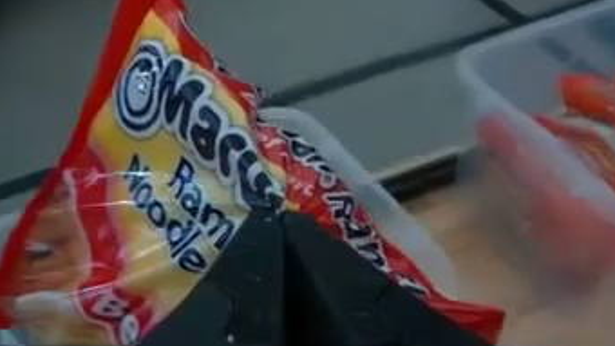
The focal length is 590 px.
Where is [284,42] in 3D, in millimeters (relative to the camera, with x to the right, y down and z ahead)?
(-87, -472, 2112)

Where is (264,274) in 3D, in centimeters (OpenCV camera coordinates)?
(-0.6, 1.3, 7.8)

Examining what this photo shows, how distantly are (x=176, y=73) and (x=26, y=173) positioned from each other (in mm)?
1671

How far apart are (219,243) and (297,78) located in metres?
1.904

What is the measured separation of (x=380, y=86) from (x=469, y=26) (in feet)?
1.576

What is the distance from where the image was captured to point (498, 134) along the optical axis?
446 millimetres

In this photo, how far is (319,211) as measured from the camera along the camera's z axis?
110 millimetres

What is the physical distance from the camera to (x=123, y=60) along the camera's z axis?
0.125m

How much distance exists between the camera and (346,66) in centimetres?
203.5

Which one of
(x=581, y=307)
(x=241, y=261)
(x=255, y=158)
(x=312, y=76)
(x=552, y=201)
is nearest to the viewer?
(x=241, y=261)

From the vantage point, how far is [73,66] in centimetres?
192.9

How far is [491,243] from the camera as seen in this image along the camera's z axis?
52.2 centimetres

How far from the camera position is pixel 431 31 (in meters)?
2.184

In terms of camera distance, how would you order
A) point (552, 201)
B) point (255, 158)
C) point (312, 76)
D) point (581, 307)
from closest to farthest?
point (255, 158) < point (552, 201) < point (581, 307) < point (312, 76)

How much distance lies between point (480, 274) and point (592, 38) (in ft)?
0.718

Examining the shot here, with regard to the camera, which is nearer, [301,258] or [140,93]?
[301,258]

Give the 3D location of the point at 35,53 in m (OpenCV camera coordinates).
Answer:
(-0.973, -0.425, 1.967)

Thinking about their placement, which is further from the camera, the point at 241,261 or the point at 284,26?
the point at 284,26

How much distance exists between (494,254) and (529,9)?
2.018 m

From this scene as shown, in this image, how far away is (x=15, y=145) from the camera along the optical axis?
1664 mm

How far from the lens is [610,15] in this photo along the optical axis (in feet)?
1.674

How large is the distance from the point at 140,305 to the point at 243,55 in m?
2.002

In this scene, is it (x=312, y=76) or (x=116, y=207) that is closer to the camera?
(x=116, y=207)
